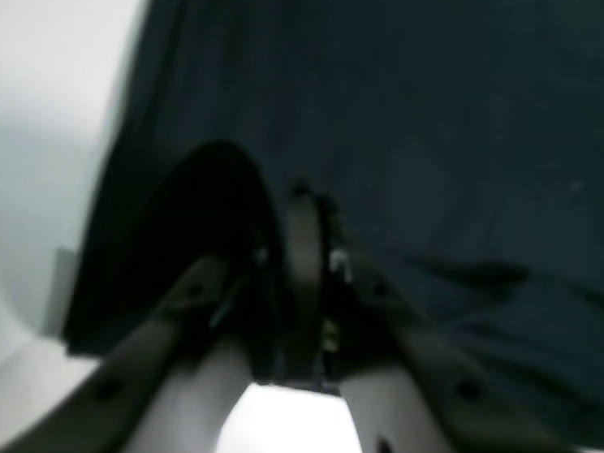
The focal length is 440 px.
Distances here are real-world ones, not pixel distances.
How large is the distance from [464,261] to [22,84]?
19.7 cm

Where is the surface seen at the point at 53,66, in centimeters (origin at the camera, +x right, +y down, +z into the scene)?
(-8.9, -5.7, 15.4)

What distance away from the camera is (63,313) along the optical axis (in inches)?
5.70

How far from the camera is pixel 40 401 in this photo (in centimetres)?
14.2

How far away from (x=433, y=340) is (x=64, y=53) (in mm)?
158

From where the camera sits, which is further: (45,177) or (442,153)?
(442,153)

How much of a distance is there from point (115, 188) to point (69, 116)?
0.03 metres

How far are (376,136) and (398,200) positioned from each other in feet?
0.10

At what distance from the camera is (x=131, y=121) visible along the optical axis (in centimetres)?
15.6

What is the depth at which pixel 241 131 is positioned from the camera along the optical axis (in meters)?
0.17

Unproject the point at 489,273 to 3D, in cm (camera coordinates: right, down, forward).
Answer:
(9.1, 2.3, 21.8)

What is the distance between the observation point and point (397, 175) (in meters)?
0.20

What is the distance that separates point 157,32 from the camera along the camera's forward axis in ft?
0.55

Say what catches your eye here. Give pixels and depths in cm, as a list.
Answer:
- T-shirt [452, 135]: 22.4 cm

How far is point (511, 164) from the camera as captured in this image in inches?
9.43

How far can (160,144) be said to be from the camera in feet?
0.50

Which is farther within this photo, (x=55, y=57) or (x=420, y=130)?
(x=420, y=130)
